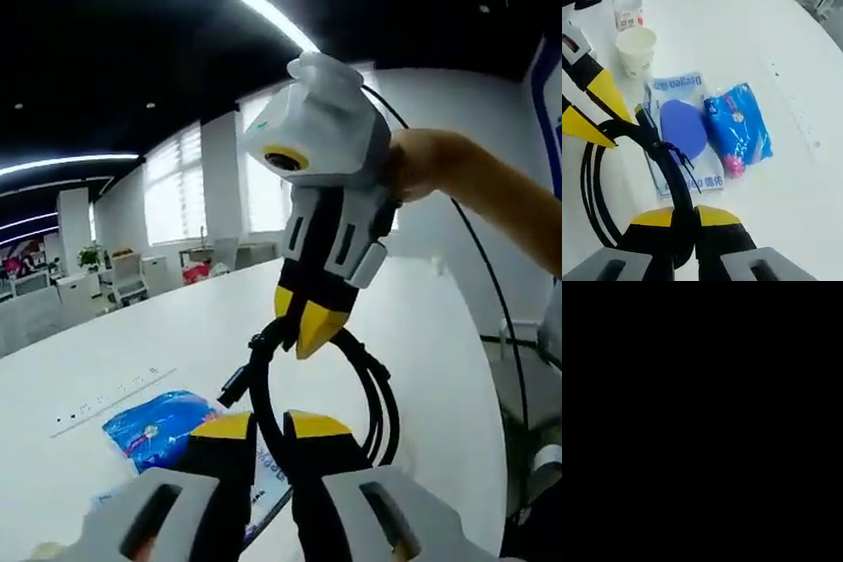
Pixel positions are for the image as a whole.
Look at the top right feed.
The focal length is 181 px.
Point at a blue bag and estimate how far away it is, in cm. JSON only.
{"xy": [739, 128], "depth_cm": 26.2}
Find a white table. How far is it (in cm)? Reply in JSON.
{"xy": [819, 90], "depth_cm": 40.3}
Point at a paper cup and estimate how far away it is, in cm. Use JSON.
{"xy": [637, 49], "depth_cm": 26.0}
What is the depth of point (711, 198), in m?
0.270
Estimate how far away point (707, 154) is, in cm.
28.0
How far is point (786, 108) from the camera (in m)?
0.357
